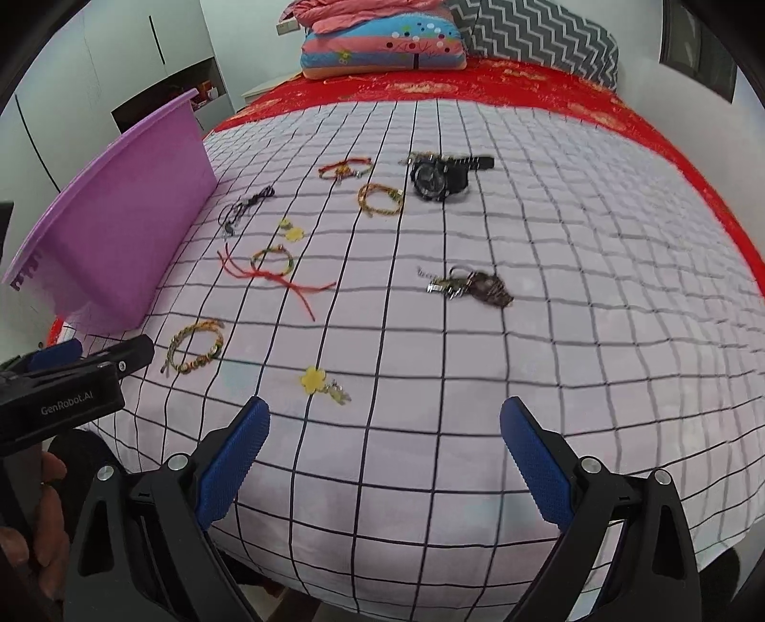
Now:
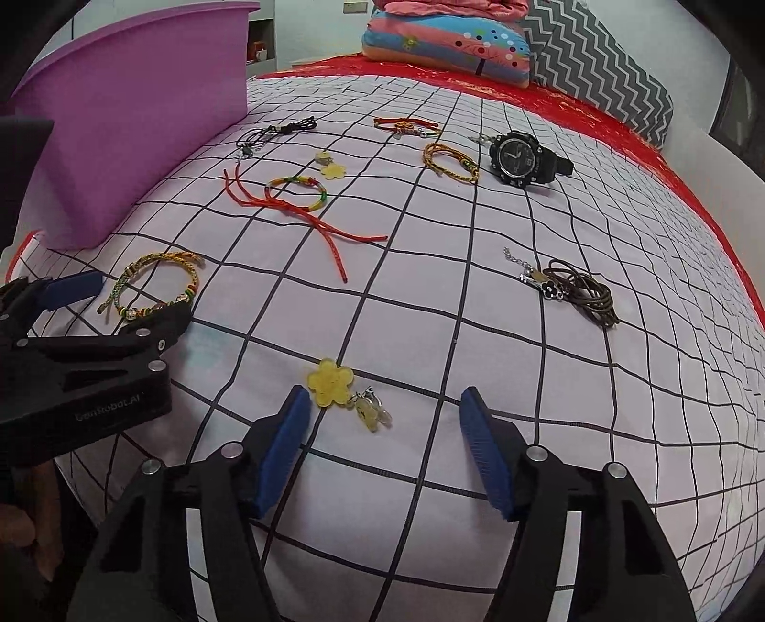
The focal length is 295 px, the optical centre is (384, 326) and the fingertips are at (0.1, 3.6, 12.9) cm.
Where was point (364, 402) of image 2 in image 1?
[332, 389]
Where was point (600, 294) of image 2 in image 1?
[493, 283]
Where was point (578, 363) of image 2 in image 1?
[474, 338]
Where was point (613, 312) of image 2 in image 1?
[507, 294]
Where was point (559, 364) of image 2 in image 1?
[458, 342]
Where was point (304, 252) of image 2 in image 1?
[286, 306]
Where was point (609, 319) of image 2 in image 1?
[504, 299]
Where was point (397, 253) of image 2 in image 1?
[343, 292]
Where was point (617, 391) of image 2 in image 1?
[511, 352]
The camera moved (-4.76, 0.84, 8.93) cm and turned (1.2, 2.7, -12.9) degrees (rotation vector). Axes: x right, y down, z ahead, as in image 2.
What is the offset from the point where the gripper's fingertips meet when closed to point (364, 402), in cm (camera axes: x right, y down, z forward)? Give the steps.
Same point in image 1: (332, 389)
Lens distortion: small
Corrected for the turn = (332, 389) rotated by (-1.2, -2.7, 12.9) degrees = (304, 381)
Shift in x = 304 - 364 = -60 px
Pixels from centre = 304 - 384 = -80 px
Depth = (focal length × move right - pixels from centre × move ahead) / shift = (295 × (-4.76) - (-80) × 8.93) / (-60) = (-1404.2 - (-714.4)) / (-60) = -689.8 / (-60) = 11.5 cm
Right of the camera = (x - centre x) × depth / focal length = (364 - 384) × 11.5 / 295 = -0.8 cm
Down from the camera = (y - centre y) × depth / focal length = (402 - 326) × 11.5 / 295 = 3.0 cm
From the fingertips = (right, down, depth) - fingertips = (-0.8, 3.0, 11.5) - (0.1, 3.6, 12.9) = (-0.9, -0.6, -1.4) cm
Between the fingers? yes
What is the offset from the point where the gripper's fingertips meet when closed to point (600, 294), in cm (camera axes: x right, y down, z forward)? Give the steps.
Same point in image 1: (493, 283)
Lens distortion: too large to triangulate
Depth by eye ≈ 14.4 cm
Right of the camera ≈ 13.2 cm
Down from the camera ≈ -2.0 cm
From the fingertips = (right, down, depth) - fingertips = (13.2, -2.0, 14.4) - (0.1, 3.6, 12.9) = (13.1, -5.6, 1.5) cm
Between the fingers? no
